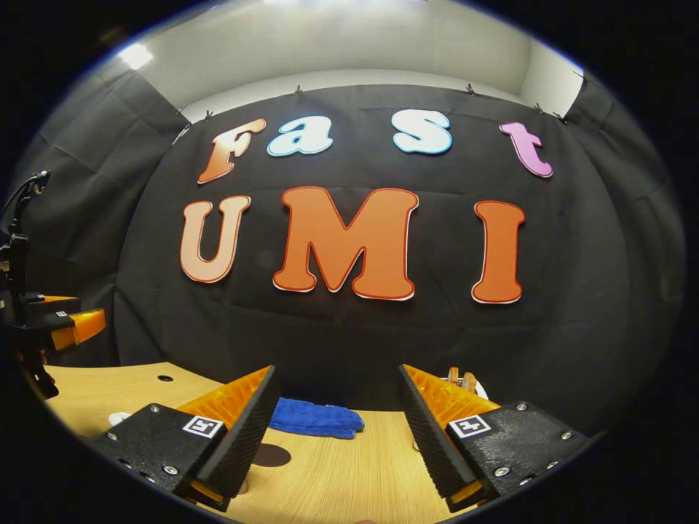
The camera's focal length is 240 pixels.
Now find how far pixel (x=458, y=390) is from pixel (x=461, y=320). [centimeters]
The distance separating pixel (x=461, y=320) and pixel (x=458, y=390) is roughly 45.5 cm.
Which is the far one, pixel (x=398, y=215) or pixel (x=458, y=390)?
When pixel (x=398, y=215) and pixel (x=458, y=390) are compared by camera distance, the farther is pixel (x=398, y=215).
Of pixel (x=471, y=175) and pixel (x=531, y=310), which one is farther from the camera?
Of pixel (x=531, y=310) and pixel (x=471, y=175), the more remote from the camera is pixel (x=471, y=175).
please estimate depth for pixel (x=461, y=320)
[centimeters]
Pixel (x=461, y=320) lies at roughly 49.8 cm from the camera.
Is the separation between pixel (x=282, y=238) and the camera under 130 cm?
Yep
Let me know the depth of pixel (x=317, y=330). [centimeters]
Pixel (x=317, y=330) has a depth from the camera of 53.4 cm.
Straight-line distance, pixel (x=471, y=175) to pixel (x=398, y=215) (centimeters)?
The 3D distance between pixel (x=471, y=175) and pixel (x=398, y=215) comes to 30.7 cm.
